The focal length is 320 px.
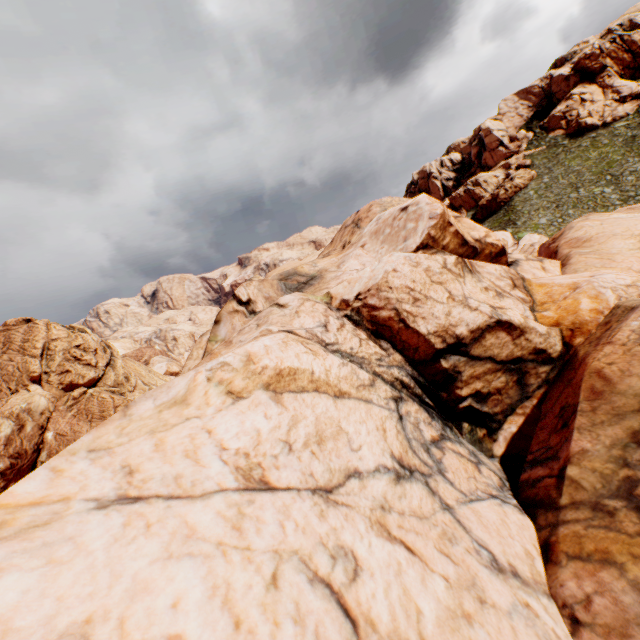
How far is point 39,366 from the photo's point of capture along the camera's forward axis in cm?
5003

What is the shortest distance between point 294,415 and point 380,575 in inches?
164

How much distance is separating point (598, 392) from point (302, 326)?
9982mm

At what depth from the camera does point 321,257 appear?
23656mm

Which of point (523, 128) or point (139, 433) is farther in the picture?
point (523, 128)

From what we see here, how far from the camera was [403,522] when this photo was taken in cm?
748

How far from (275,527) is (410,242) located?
14.5 metres

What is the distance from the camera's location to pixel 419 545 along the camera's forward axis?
23.0 feet

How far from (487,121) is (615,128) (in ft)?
75.5

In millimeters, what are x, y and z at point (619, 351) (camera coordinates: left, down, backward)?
(-9396, 988, -10039)

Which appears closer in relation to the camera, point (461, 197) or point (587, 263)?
point (587, 263)

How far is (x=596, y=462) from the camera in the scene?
8469 mm

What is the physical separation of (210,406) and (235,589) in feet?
14.8

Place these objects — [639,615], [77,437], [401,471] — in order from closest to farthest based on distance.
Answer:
[639,615] → [401,471] → [77,437]

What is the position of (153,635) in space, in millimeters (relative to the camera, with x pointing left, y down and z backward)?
(1946, 3688, -3740)

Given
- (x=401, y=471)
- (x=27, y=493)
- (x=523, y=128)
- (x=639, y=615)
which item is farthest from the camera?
(x=523, y=128)

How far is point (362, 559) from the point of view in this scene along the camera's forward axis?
6.05m

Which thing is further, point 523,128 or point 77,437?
point 523,128

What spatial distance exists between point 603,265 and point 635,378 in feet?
35.9

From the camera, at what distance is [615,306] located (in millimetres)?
12164

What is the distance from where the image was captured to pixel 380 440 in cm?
968

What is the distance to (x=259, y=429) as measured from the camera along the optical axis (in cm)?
822

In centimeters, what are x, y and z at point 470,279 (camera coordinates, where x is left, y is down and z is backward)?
(-670, -180, -1425)
